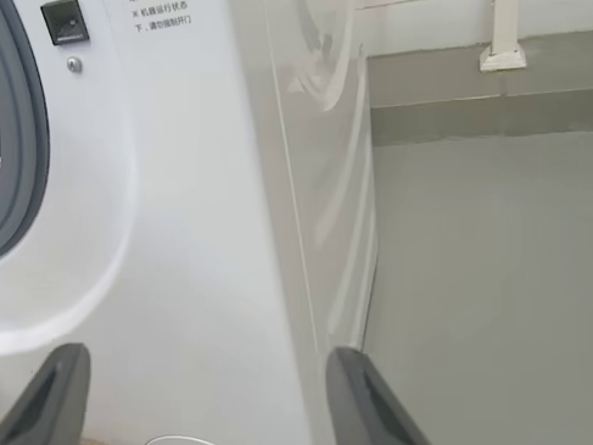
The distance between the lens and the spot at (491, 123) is 1059 millimetres.
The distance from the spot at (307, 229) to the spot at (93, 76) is 170 millimetres.
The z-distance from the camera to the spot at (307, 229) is 415 millimetres.
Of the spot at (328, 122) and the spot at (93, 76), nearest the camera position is the spot at (93, 76).
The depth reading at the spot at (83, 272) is 412 millimetres.
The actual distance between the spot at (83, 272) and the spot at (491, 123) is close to 814 millimetres.
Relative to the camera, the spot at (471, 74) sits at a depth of 1112 millimetres.
